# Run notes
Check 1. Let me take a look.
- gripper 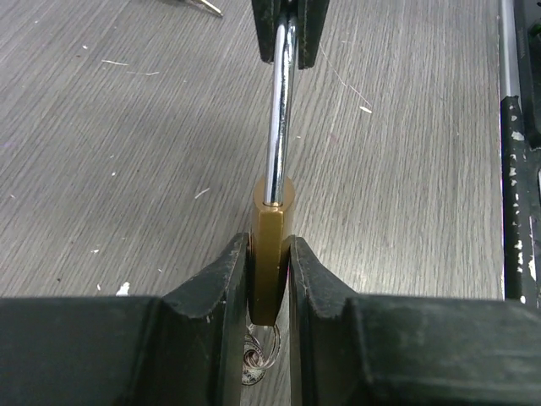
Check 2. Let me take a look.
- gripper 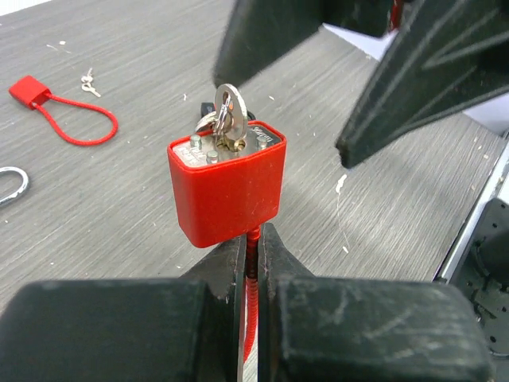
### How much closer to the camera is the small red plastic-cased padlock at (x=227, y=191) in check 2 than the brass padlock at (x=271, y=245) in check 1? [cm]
2.2

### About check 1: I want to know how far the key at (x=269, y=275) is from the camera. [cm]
11.5

